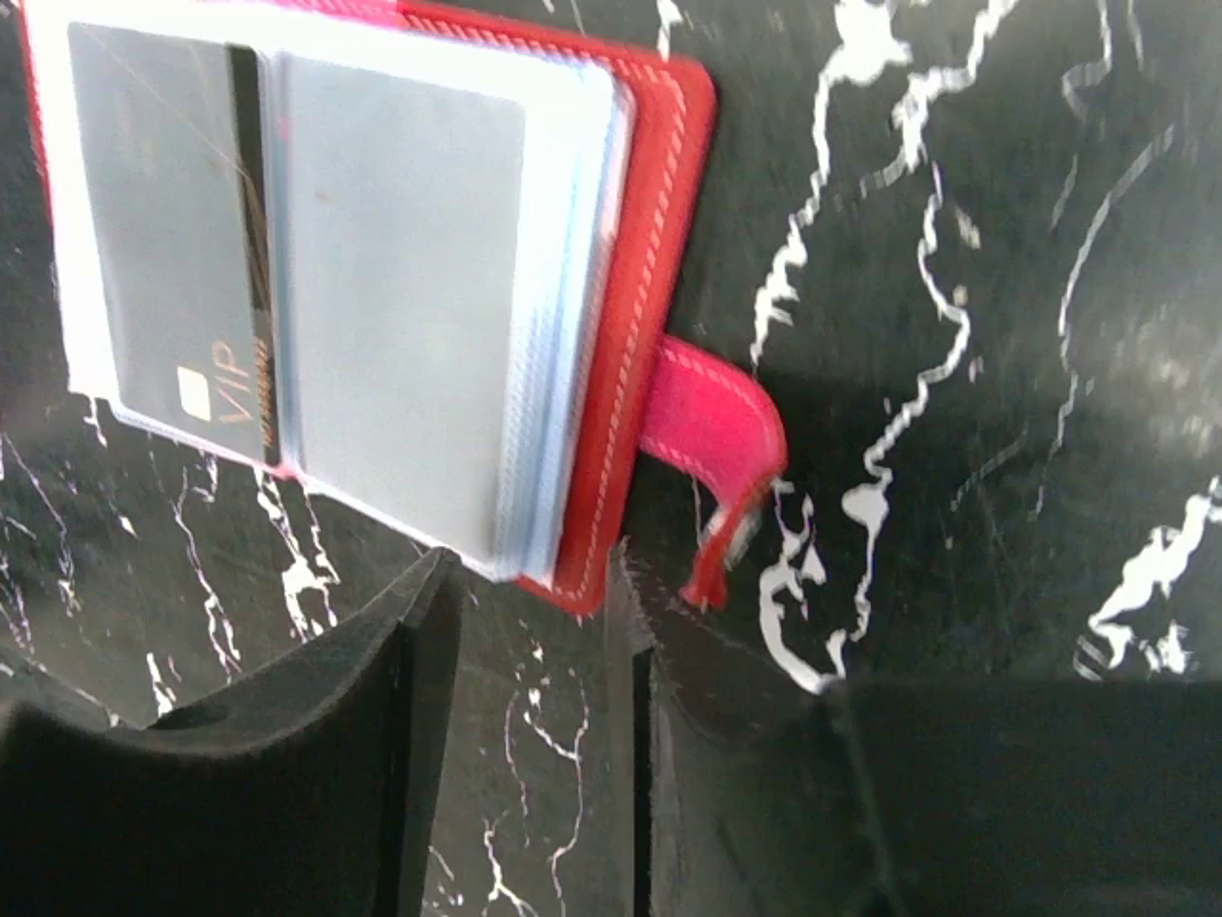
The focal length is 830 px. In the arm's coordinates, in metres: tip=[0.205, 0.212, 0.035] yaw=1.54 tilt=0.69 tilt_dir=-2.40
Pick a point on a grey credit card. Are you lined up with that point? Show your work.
Grey credit card: pixel (168, 90)
Spot straight below the gripper: (560, 539)
Offset right in the image ≈ -0.082 m
Offset up in the image ≈ 0.079 m
Image right, in the arm's axes = (cos(yaw), sin(yaw)) = (cos(1.54), sin(1.54)) = (0.031, 1.000)
Image up, in the arm's axes = (-sin(yaw), cos(yaw)) = (-1.000, 0.031)
Move = offset right × image right + offset up × image up = -0.082 × (0.031, 1.000) + 0.079 × (-1.000, 0.031) = (-0.082, -0.080) m
Target = tip + move = (0.205, 0.212) + (-0.082, -0.080) = (0.123, 0.132) m
Distance to move = √((-0.082)² + (-0.080)²) = 0.115 m
Lined up (within 0.02 m)? 0.115 ≥ 0.02, so no
